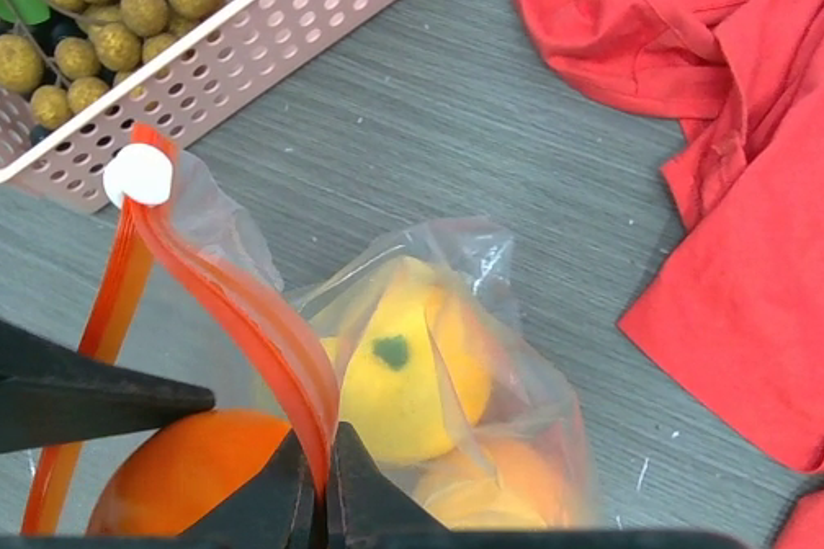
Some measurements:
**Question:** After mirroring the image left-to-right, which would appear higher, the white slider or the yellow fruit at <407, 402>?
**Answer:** The white slider

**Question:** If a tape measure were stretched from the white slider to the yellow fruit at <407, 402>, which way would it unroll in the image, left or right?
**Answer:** Right

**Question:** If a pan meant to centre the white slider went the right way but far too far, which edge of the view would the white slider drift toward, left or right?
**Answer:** Right

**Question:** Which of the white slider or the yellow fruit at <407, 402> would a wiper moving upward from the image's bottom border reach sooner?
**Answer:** The yellow fruit

